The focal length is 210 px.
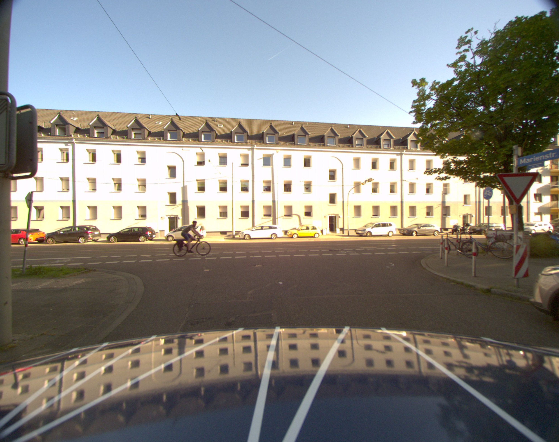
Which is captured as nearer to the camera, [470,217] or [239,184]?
[239,184]

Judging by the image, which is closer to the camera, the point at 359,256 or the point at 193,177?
the point at 359,256

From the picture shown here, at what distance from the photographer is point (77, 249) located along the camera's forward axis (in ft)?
46.8

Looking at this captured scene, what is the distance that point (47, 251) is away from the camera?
43.6 feet

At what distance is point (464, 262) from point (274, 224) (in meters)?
18.5

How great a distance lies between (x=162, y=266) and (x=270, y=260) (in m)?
4.41

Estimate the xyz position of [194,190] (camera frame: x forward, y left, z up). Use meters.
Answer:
(23.66, 9.82, 3.49)

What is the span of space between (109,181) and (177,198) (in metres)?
7.26

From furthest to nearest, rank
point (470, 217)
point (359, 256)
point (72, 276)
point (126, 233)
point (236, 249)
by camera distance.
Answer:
point (470, 217) → point (126, 233) → point (236, 249) → point (359, 256) → point (72, 276)

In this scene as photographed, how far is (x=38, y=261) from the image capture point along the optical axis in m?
9.85

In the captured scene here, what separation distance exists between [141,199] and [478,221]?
43.3 metres

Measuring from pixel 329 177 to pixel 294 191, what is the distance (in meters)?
4.85

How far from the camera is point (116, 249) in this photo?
13828 mm

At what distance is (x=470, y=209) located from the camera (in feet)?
93.3

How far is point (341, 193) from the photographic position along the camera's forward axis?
85.4 ft

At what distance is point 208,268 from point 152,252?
22.3 ft

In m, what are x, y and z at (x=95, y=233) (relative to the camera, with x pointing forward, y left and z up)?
(19.73, 17.79, -1.18)

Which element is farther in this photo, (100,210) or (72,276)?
(100,210)

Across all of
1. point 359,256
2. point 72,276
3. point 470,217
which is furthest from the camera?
point 470,217

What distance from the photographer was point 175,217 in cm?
2380

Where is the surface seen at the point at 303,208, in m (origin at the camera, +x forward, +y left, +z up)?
(25.29, -3.00, 1.49)

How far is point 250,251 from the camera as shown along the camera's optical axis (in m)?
12.2

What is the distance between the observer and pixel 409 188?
27.2 metres
